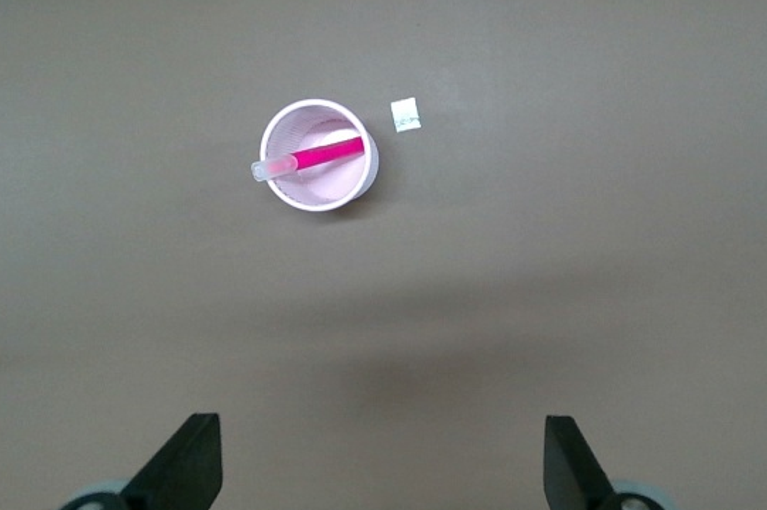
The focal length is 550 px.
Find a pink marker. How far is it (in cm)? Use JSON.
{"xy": [271, 167], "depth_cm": 44.7}
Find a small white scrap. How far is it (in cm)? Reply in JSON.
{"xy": [404, 108], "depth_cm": 52.9}
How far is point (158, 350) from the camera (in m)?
0.56
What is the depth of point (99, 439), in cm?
56.8
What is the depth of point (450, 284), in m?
0.55
